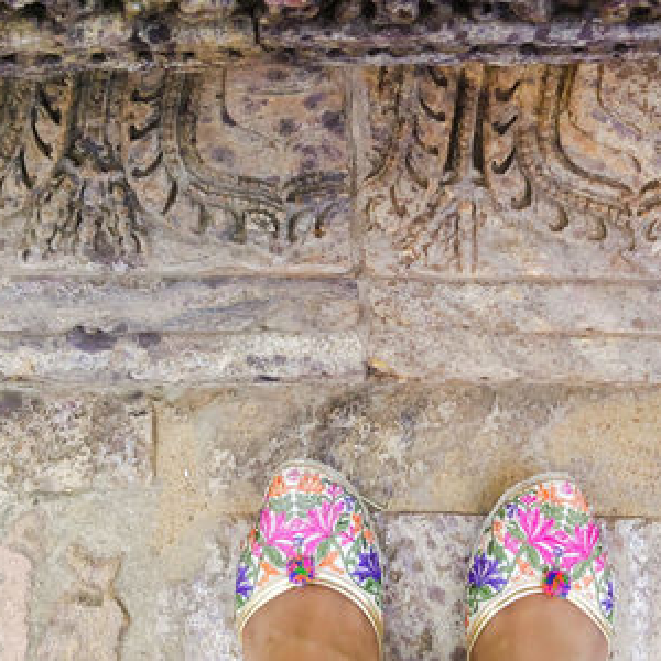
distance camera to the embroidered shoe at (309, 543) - 0.720m
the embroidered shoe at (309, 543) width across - 0.086m
